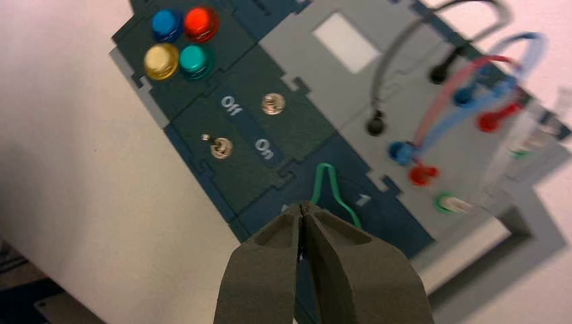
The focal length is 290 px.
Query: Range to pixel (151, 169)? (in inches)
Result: About 13.4 in.
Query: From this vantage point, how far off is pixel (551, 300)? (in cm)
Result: Estimated at 24.3 cm.
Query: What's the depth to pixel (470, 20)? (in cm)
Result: Around 27.9 cm.
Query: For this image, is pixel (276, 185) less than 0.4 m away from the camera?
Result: yes
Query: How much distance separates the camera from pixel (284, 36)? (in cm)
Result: 22.8 cm.
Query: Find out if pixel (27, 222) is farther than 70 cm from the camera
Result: no
